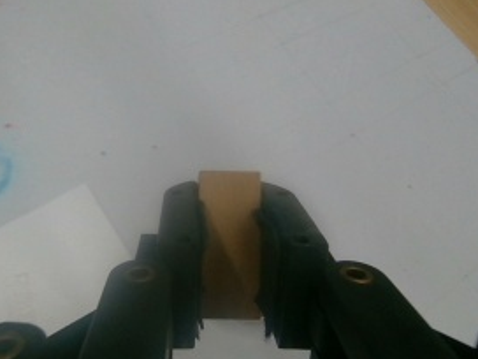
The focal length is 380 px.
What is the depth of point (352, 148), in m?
0.272
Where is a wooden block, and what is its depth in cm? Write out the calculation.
Location: (229, 189)
Edges: (230, 173), (230, 317)
Span in the image = 317 - 173 = 144 px
Physical span ~ 3.5 cm
Depth = focal length * physical span / span in the image = 380 * 3.5 / 144 = 9.2 cm
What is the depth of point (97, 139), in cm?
24.5
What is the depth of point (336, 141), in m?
0.272
